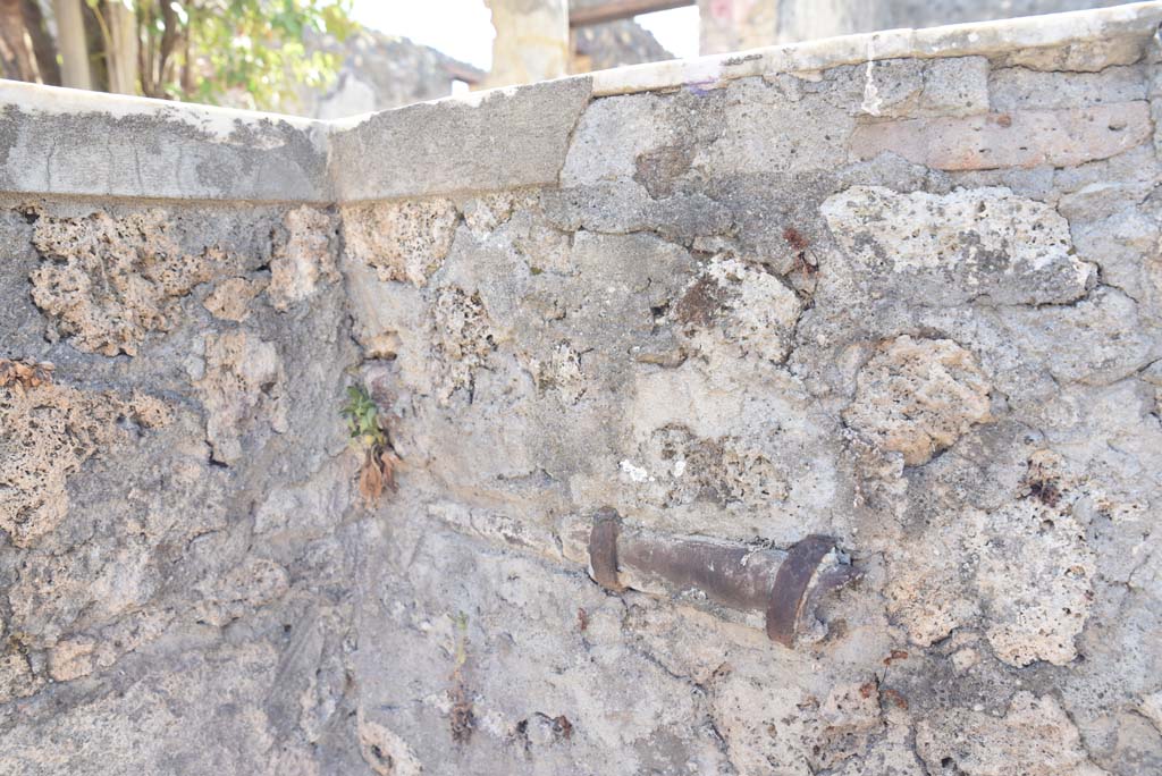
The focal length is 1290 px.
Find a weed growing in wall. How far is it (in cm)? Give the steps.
Pixel: (371, 444)
Opposite edges: (356, 386), (378, 500)
Span in the image = √((378 - 356)² + (500 - 386)²) = 116 px
Physical span ≈ 15.0 cm
Depth = focal length · physical span / span in the image = 1290 · 15.0 / 116 = 166.8 cm
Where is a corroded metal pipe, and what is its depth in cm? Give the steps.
Pixel: (722, 571)
Opposite edges: (589, 549), (855, 580)
Span in the image = √((855 - 589)² + (580 - 549)²) = 268 px
Physical span ≈ 27.1 cm
Depth = focal length · physical span / span in the image = 1290 · 27.1 / 268 = 130.4 cm
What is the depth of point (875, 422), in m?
1.249
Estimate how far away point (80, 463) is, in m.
1.416
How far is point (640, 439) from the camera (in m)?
1.379
